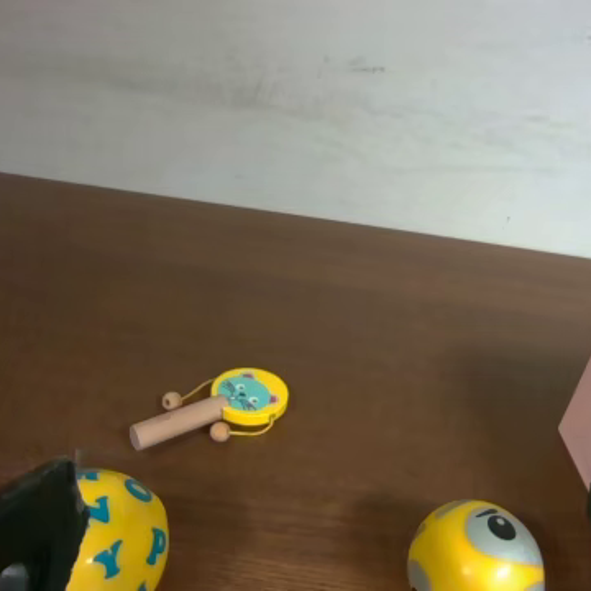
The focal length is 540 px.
**Question:** Which half of the picture would contain the yellow one-eyed egg at pixel (x=473, y=550), right or left, after a flip that keeps the top and bottom edges where they are?
**Answer:** Left.

**Question:** Reading this photo left to right like a line of text, which comes first, the yellow one-eyed egg at pixel (x=473, y=550) or the wooden handle at pixel (x=173, y=424)?
**Answer:** The wooden handle.

**Question:** Is the wooden handle at pixel (x=173, y=424)'s pixel x-coordinate greater than half the image width?
**Answer:** No.

